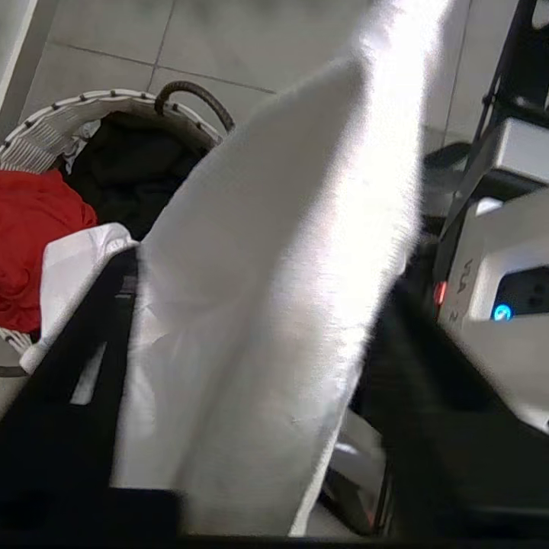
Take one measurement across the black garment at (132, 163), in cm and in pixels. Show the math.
Actual size ≈ 14.1 cm
Edge pixels: (96, 213), (161, 125)
Size in pixels = √((161 - 96)² + (213 - 125)²) = 109 px
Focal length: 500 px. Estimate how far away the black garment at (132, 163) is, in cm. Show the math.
Depth = focal length × actual size / size in pixels = 500 × 14.1 / 109 = 64.7 cm
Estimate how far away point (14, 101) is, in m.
0.921
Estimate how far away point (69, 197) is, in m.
0.626
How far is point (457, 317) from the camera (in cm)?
45.2
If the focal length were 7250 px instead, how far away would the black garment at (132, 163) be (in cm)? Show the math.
Depth = focal length × actual size / size in pixels = 7250 × 14.1 / 109 = 937.8 cm
